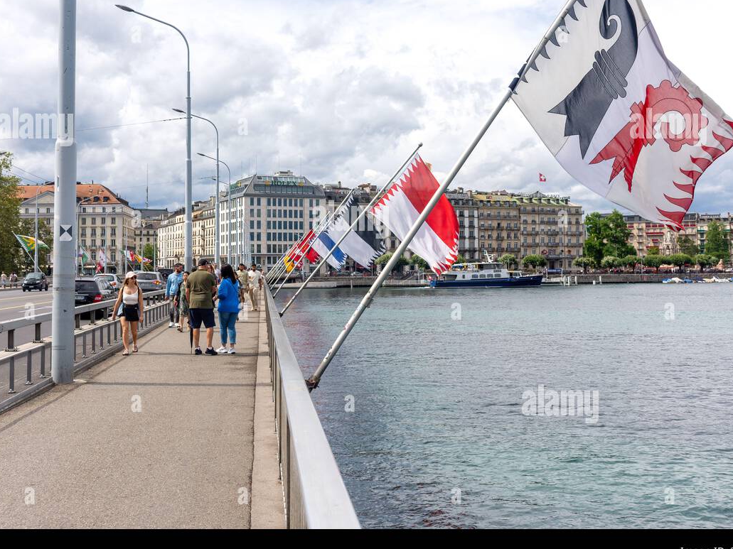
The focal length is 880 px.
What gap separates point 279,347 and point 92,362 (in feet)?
24.1

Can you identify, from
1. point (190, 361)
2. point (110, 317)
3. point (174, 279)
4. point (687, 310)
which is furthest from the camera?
point (687, 310)

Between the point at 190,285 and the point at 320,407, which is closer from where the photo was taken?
the point at 190,285

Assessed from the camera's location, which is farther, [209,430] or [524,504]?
[524,504]

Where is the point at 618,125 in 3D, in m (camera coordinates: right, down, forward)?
(2.54, -1.50, 8.83)

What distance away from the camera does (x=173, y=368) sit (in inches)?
575

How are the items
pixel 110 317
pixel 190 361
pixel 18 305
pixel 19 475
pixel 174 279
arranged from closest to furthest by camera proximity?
pixel 19 475 → pixel 190 361 → pixel 110 317 → pixel 174 279 → pixel 18 305

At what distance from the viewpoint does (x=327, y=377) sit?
28260 mm

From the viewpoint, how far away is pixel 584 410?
22.5 meters

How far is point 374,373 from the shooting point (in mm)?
29492

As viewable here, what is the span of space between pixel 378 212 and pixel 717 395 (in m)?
13.1

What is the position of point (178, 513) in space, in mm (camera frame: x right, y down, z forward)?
(-1270, 1614, 5918)

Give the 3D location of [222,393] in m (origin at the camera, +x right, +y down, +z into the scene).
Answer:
(-1.92, 1.59, 11.64)

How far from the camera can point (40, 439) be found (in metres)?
8.45

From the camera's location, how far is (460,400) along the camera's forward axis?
23390 millimetres

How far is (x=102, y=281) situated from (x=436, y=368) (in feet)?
67.8

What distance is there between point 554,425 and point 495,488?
6.12 m

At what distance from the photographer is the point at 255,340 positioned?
2113 cm

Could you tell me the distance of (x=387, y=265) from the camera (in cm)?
1109

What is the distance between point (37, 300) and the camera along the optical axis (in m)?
48.3

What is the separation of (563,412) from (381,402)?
4.59m

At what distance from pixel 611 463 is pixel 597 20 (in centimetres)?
969

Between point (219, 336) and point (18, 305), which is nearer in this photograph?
point (219, 336)
